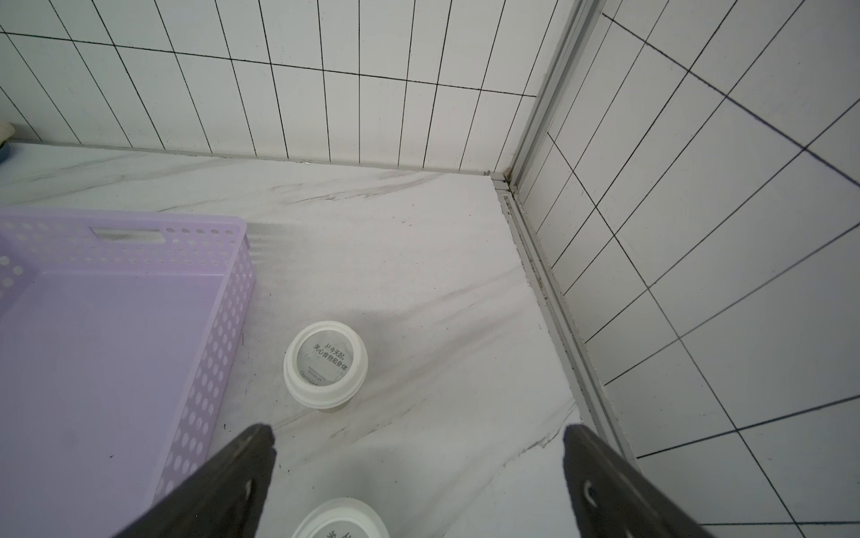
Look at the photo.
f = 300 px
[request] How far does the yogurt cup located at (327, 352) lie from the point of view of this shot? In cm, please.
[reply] 27.7 cm
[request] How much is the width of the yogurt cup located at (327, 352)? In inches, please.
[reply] 2.8 in
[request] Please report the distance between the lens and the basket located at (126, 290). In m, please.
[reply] 0.349 m
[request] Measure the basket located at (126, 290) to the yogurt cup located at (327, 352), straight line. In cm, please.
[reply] 26.9 cm
